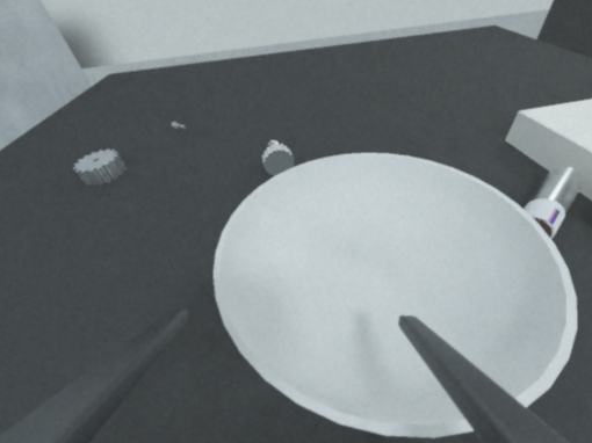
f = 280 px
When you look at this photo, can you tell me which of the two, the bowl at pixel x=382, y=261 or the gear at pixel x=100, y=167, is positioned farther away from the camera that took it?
The gear
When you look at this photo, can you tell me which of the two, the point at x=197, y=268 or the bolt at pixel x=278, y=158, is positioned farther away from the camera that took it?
The bolt at pixel x=278, y=158
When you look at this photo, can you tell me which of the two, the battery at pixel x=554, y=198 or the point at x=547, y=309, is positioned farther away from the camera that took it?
The battery at pixel x=554, y=198
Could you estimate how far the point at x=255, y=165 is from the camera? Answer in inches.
11.3 in
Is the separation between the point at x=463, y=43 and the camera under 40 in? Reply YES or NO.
YES
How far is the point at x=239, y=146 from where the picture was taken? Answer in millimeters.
320 mm
